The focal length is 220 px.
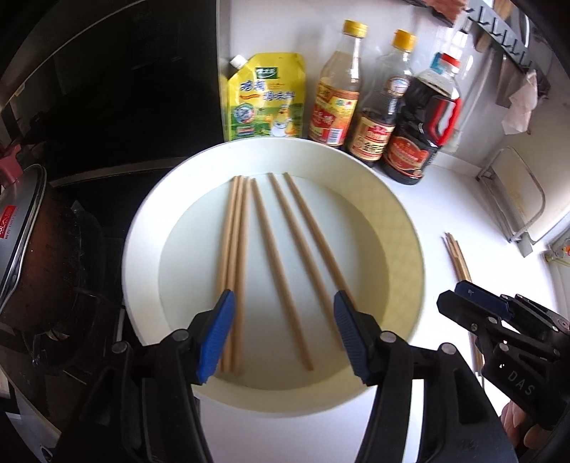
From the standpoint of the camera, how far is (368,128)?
0.970ft

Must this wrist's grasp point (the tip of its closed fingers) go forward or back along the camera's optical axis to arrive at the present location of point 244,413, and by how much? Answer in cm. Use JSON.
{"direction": "back", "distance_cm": 2.6}

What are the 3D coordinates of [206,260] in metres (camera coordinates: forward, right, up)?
(0.222, -0.083, -0.024)

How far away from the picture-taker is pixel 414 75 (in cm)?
22.3

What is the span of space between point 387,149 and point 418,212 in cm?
12.7

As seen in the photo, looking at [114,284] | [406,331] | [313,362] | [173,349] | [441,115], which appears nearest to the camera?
[173,349]

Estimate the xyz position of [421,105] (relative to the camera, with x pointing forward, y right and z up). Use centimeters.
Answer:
(23.7, 20.7, 20.1)

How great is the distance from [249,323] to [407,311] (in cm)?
14.9

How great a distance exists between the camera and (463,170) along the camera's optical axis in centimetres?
42.4

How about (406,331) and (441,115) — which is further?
(441,115)

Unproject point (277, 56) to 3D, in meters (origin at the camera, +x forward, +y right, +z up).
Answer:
(0.255, -0.011, 0.286)

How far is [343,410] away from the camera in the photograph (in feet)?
0.56

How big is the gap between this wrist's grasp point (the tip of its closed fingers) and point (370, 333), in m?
0.06

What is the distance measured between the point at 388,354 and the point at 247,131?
1.198 feet

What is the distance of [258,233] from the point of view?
0.804 ft

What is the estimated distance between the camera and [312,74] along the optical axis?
11.01 inches

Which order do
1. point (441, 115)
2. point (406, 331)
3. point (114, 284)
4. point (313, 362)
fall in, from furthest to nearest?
point (441, 115)
point (114, 284)
point (313, 362)
point (406, 331)

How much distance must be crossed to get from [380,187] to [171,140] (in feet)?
1.04

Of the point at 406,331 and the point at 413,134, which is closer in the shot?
the point at 406,331

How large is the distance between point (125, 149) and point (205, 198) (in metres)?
0.21

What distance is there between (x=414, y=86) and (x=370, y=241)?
256 mm

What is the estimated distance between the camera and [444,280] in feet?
0.86

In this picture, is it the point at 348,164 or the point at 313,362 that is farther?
the point at 348,164

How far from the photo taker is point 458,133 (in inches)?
12.96

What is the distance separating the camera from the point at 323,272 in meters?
0.23

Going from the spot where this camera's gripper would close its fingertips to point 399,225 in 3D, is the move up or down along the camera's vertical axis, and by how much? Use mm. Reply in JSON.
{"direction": "up", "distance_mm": 50}

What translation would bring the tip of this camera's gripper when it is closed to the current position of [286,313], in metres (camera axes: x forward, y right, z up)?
(0.071, 0.002, -0.037)
